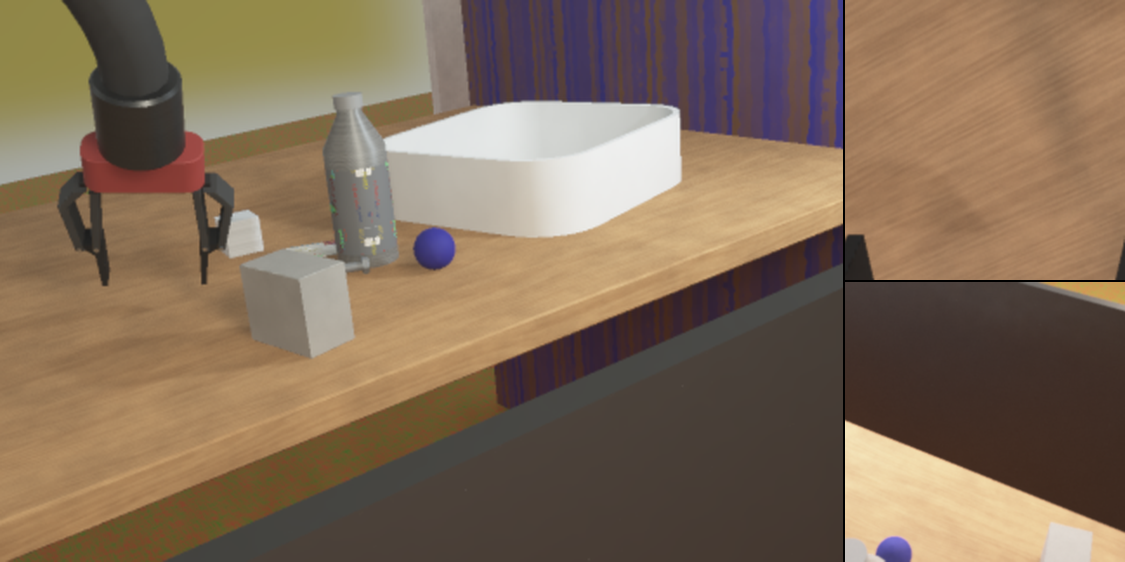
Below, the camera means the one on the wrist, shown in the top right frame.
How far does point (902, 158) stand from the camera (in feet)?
0.584

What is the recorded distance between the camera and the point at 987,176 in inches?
6.72

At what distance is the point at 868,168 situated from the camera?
0.180 meters

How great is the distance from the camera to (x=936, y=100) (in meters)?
0.177

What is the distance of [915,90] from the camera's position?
0.179m

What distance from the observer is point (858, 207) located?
0.589 feet

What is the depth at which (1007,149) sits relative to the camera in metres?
0.170
